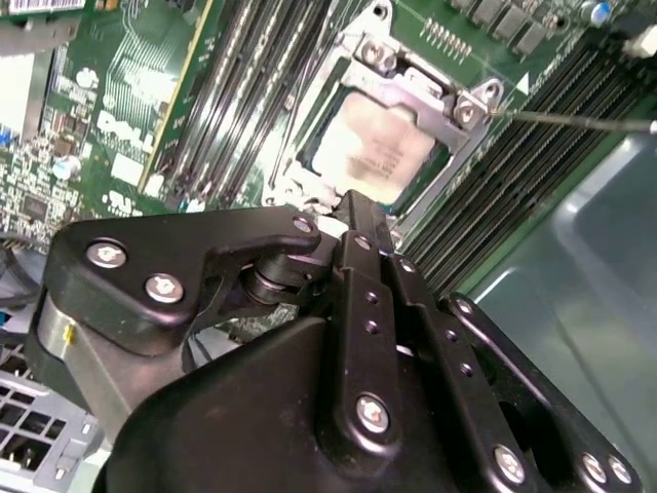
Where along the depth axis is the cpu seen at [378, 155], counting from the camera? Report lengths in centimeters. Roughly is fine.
approximately 18 cm
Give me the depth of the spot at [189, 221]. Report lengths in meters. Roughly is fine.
approximately 0.09 m
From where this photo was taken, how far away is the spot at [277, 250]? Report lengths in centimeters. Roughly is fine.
approximately 11 cm
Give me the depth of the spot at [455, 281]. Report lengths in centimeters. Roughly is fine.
approximately 22 cm
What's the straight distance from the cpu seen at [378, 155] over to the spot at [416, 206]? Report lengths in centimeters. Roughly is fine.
approximately 3 cm
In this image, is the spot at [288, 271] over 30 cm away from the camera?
no
